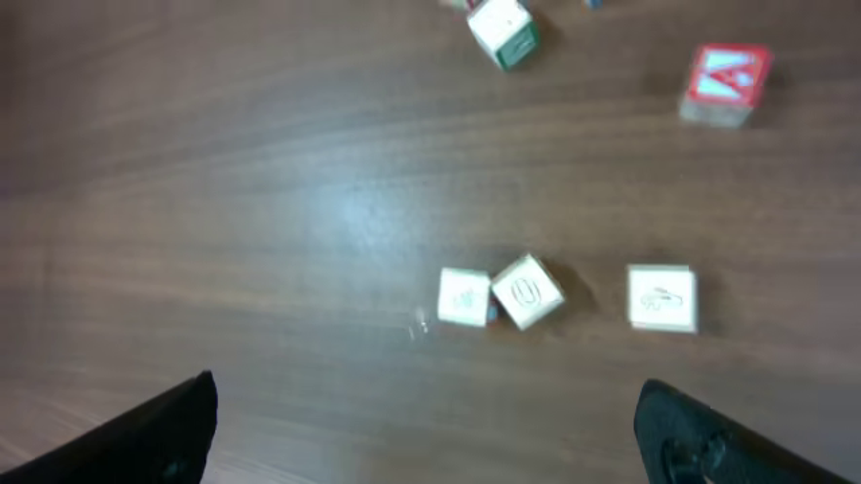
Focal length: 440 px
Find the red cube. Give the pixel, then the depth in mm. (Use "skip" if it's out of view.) (727, 84), 217 mm
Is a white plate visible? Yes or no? No
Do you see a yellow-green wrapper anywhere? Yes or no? No
